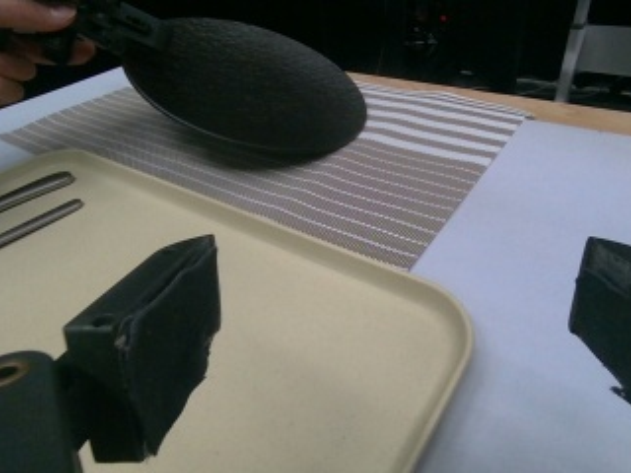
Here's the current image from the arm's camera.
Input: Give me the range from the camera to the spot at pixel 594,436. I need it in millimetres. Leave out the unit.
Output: 150
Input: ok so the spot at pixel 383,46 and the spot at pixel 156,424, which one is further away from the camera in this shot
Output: spot at pixel 383,46
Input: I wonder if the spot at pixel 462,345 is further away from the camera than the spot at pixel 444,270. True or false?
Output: false
